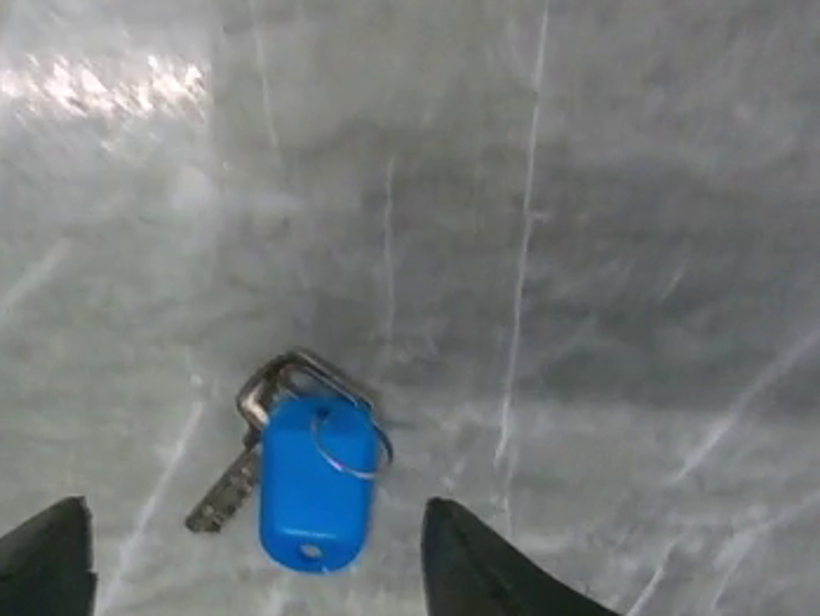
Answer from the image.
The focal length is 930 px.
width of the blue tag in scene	1 inch
